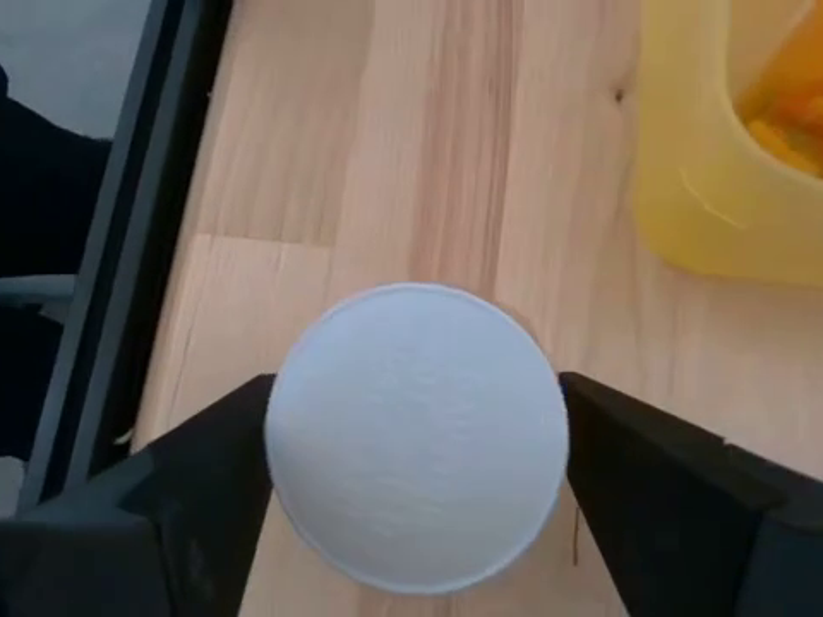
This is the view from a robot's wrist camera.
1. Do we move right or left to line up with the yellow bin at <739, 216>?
Going by the photo, right.
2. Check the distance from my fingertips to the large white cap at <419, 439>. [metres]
0.036 m away.
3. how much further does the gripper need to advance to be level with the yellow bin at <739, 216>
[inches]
Roughly 0.4 in.
